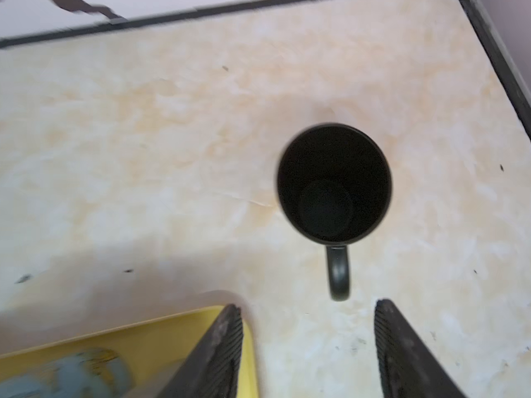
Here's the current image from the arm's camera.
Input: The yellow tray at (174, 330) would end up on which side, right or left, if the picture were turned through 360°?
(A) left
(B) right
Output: (A)
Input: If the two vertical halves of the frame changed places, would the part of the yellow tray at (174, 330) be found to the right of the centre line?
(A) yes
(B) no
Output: (A)
